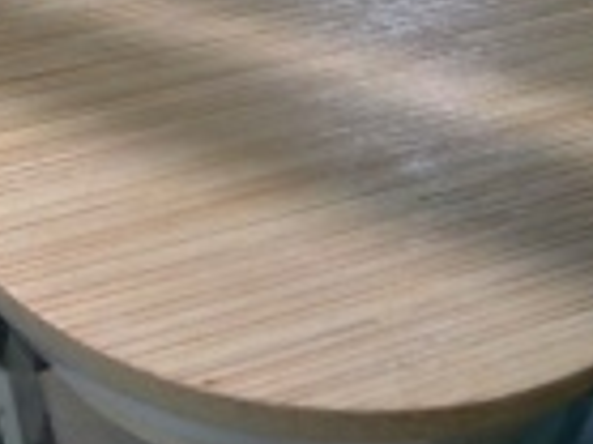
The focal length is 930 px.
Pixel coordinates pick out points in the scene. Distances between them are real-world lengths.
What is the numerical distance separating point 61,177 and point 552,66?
0.128ft

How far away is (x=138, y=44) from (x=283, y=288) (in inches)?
1.02

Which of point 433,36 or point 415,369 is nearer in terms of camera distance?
point 415,369

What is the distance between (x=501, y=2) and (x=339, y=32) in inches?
0.59

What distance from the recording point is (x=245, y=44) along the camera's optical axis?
2.85 inches

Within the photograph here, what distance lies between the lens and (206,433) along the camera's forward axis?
57mm

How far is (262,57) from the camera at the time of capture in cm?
7.1

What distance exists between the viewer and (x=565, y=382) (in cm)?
5.6

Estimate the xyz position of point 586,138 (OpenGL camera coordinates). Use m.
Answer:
(0.020, 0.006, -0.068)

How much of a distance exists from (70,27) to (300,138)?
0.022 m

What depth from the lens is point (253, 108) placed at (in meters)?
0.068

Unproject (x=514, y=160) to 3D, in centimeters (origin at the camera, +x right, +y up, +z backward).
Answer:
(1.5, 0.4, -6.6)

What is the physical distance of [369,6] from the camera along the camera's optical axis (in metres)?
0.077

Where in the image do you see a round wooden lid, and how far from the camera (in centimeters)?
(317, 147), 6.5 centimeters

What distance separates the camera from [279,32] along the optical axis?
0.242 feet

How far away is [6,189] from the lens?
61 mm
